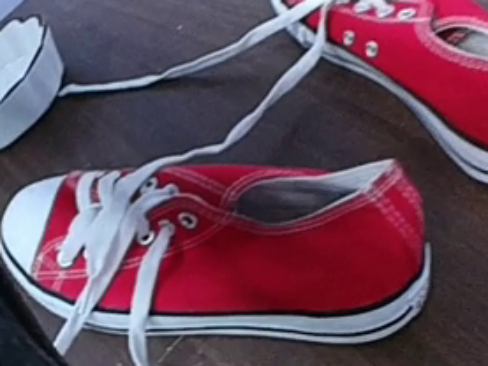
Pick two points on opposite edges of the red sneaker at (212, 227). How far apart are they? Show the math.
Physical size ~ 7.8 cm
Endpoints: (211, 165), (216, 333)
Size in pixels = sqrt((216 - 211)**2 + (333 - 165)**2) = 168 px
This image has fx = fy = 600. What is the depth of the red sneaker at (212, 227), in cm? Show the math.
Depth = focal length * physical size / size in pixels = 600 * 7.8 / 168 = 27.9 cm
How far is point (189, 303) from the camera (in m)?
0.28
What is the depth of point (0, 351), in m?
0.10
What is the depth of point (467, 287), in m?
0.24
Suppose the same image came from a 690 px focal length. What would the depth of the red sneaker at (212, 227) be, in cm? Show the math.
Depth = focal length * physical size / size in pixels = 690 * 7.8 / 168 = 32.0 cm
